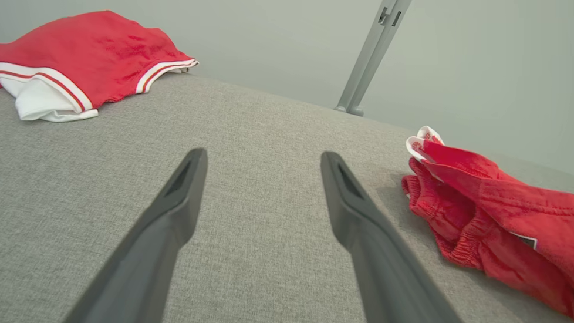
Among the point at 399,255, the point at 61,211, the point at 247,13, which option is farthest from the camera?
the point at 247,13

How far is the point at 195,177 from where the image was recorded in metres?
0.086

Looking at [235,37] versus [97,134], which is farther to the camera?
[235,37]

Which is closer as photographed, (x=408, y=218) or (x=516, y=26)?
(x=408, y=218)

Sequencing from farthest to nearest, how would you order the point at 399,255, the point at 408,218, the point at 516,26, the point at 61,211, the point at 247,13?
the point at 516,26
the point at 247,13
the point at 408,218
the point at 61,211
the point at 399,255

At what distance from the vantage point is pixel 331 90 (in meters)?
0.760

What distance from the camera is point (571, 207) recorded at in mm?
218

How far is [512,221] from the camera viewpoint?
22.7 cm

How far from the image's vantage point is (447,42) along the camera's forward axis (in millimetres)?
714

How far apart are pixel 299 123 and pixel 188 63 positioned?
0.207 m

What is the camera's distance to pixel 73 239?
0.576ft

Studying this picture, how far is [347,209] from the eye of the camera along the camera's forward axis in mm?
81

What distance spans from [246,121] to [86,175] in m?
0.179

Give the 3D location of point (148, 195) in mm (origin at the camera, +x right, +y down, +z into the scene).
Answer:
(-109, 27, 217)

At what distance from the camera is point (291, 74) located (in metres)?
0.726

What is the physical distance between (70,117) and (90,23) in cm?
15.9

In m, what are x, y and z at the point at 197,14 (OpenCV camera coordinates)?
(-0.204, -0.339, 0.620)

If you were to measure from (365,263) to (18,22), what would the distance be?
0.923 meters

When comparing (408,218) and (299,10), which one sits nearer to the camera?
(408,218)

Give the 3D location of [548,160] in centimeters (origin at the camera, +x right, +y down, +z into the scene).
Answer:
(82.5, -0.6, 96.5)

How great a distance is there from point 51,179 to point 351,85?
688 mm

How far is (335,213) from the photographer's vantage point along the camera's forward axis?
8.8 cm

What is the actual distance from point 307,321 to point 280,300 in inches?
0.80
